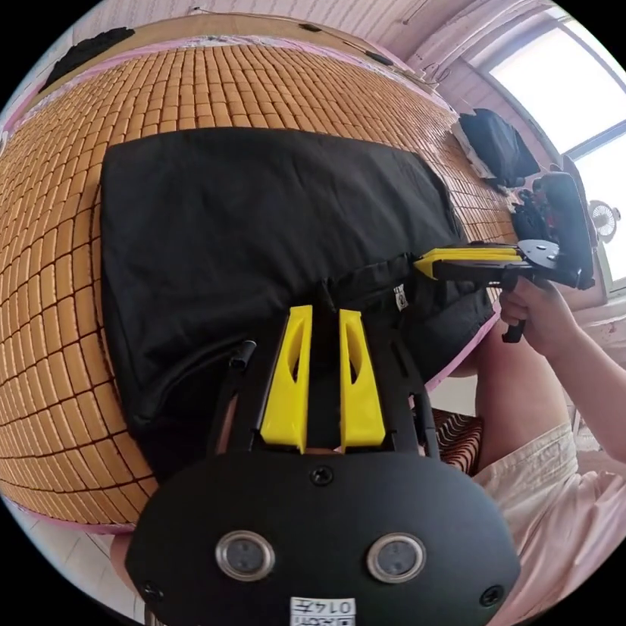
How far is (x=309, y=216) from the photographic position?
19.4 centimetres

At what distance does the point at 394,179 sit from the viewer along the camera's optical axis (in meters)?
0.249

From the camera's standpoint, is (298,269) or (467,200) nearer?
(298,269)

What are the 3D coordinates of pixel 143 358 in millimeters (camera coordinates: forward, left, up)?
(128, 125, -33)

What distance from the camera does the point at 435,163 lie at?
14.37 inches

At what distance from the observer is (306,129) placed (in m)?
0.250

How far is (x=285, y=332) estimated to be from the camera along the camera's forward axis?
103 mm

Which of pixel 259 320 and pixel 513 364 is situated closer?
pixel 259 320

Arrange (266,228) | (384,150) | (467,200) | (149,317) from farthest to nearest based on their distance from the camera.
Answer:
(467,200)
(384,150)
(266,228)
(149,317)

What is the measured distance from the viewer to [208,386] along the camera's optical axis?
0.144 meters

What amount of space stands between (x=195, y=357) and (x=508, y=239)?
0.787m

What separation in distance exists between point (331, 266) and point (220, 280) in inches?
3.91

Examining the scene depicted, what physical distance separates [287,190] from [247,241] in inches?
2.72

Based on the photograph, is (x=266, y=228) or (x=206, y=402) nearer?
(x=206, y=402)

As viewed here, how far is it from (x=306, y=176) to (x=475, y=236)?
380 millimetres

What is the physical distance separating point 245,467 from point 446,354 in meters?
0.257

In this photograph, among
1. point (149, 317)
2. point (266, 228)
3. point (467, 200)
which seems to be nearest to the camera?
point (149, 317)

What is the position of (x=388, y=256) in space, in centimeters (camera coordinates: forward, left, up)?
(22.2, -8.3, 6.3)

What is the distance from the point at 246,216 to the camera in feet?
0.564

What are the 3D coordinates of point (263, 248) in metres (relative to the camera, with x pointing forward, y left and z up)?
(0.175, 0.043, 0.055)

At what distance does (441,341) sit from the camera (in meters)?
0.229

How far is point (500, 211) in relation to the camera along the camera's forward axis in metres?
0.487

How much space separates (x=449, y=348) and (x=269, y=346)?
0.236m
